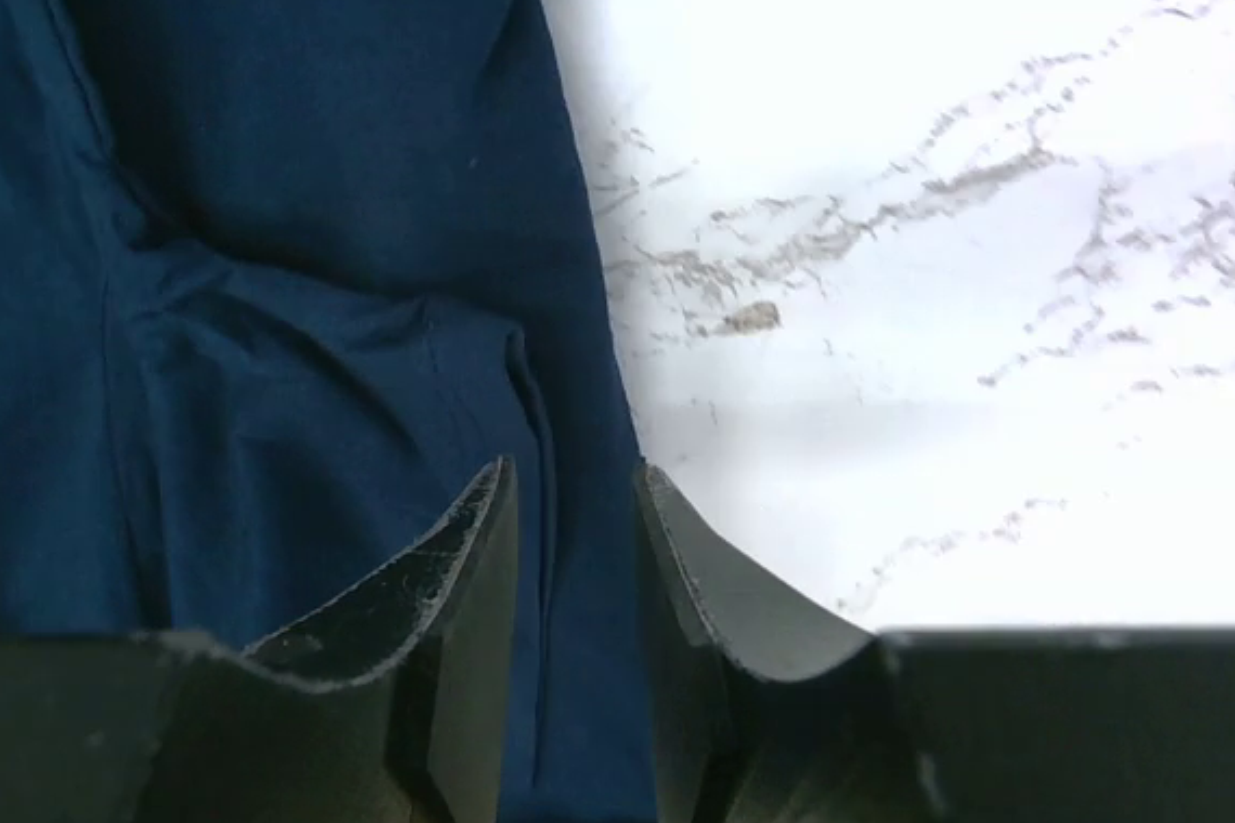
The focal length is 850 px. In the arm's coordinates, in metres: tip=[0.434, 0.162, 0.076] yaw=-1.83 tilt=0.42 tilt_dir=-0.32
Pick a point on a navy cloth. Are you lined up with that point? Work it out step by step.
Navy cloth: at (248, 269)
Spot straight below the gripper: (568, 381)
Error right in the image ≈ -0.065 m
Error up in the image ≈ 0.027 m
Image right, in the arm's axes = (cos(yaw), sin(yaw)) = (cos(-1.83), sin(-1.83)) = (-0.256, -0.967)
Image up, in the arm's axes = (-sin(yaw), cos(yaw)) = (0.967, -0.256)
Move = error right × image right + error up × image up = -0.065 × (-0.256, -0.967) + 0.027 × (0.967, -0.256) = (0.043, 0.056) m
Target = tip + move = (0.434, 0.162) + (0.043, 0.056) = (0.477, 0.218) m
Distance to move = √(0.043² + 0.056²) = 0.071 m
Lined up (within 0.02 m)? 0.071 ≥ 0.02, so no
